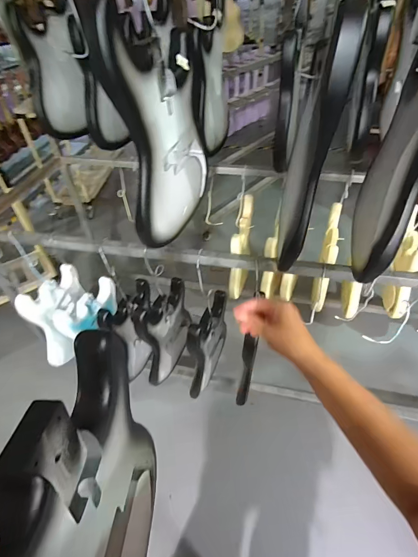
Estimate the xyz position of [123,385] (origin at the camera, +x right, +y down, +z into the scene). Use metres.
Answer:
(-0.104, 0.131, 0.374)

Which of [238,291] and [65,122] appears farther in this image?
[238,291]

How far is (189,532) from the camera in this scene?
1.061 metres

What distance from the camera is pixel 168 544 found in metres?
1.028

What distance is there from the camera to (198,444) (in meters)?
1.217

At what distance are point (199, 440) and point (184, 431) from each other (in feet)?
0.219

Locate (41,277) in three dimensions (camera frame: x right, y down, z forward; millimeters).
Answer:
(-968, -5, 1786)

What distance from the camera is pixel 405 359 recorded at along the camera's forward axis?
56.43 inches

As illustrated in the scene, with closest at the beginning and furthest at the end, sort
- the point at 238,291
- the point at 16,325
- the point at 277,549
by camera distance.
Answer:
the point at 277,549
the point at 238,291
the point at 16,325

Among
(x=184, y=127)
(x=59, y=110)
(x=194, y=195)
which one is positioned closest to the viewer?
(x=184, y=127)

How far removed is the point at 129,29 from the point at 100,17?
613 millimetres

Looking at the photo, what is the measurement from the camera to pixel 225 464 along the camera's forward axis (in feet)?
3.870

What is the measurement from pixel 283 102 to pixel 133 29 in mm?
493

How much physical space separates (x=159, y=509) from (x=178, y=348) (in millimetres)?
567

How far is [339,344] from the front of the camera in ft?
5.187

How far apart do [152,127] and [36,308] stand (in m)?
0.826

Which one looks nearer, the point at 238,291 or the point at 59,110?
the point at 59,110

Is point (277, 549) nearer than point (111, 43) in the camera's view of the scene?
No

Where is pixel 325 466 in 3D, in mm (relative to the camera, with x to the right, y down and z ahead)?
(418, 675, 1094)

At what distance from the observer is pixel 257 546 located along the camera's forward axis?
103.6 centimetres

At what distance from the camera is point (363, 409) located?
35.8 centimetres

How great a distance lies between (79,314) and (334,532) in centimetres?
114.4

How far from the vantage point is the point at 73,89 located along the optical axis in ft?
3.788
